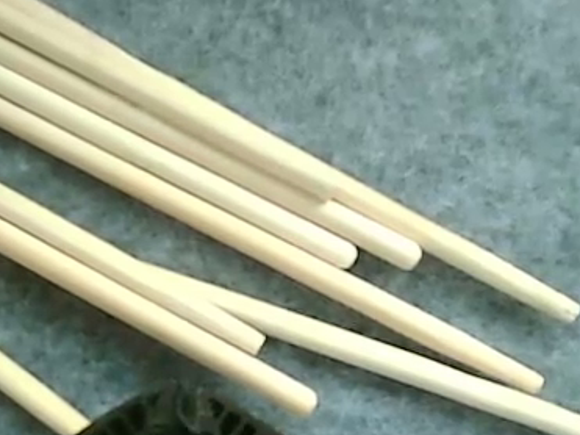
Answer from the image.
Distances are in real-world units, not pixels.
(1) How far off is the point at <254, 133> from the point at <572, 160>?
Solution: The actual distance between the point at <572, 160> and the point at <254, 133> is close to 6.5 centimetres.
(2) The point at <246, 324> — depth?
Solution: The point at <246, 324> lies at roughly 12.9 centimetres from the camera.
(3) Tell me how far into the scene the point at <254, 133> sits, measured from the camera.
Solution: The depth at the point at <254, 133> is 13.8 centimetres.
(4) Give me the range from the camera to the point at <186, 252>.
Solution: The depth at the point at <186, 252> is 13.9 centimetres.
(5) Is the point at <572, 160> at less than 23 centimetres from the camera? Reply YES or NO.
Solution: YES
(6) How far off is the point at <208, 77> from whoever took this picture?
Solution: The z-distance from the camera to the point at <208, 77> is 14.7 centimetres.
